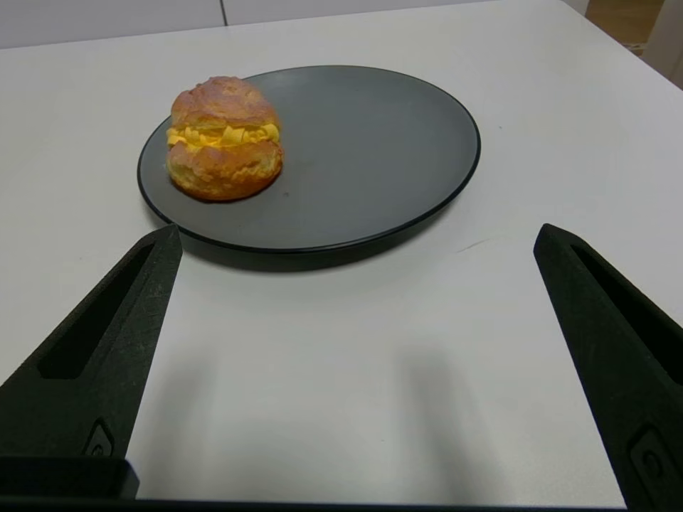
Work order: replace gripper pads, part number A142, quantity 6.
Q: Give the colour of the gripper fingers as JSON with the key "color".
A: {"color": "black"}
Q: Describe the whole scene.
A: A round, dark-rimmed plate sits on a glossy white surface, with a filled bun near its left edge. Two dark gripper fingers reach in from the left and right sides of the view. A pale wall is visible behind the surface.
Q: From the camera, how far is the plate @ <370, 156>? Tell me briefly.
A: 33.0 centimetres or so.
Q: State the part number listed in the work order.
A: The part number listed is A142.
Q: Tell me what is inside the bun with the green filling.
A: The bun's filling is yellow, not green, and it looks like scrambled egg or cream.
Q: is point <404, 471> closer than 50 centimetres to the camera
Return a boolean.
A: true
